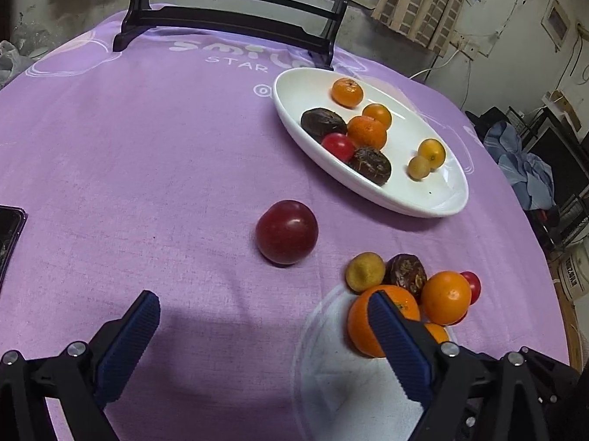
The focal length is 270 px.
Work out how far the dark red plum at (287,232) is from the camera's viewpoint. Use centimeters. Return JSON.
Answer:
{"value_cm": 15.0}
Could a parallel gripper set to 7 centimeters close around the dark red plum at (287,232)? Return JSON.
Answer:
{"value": true}
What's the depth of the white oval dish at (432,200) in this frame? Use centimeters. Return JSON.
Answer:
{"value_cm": 24.7}
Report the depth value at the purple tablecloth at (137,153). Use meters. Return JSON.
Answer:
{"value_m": 0.193}
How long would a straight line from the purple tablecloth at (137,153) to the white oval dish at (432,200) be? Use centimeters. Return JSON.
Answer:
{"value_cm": 29.1}
